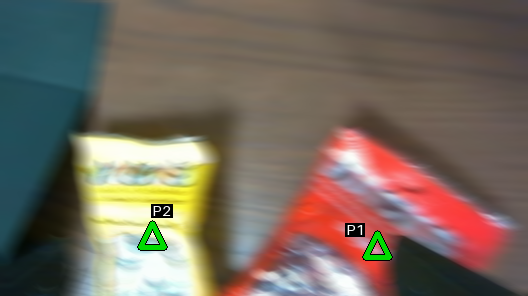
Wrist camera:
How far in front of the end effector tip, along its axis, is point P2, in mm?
113mm forward.
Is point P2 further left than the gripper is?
yes
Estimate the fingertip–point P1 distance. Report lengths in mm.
145mm.
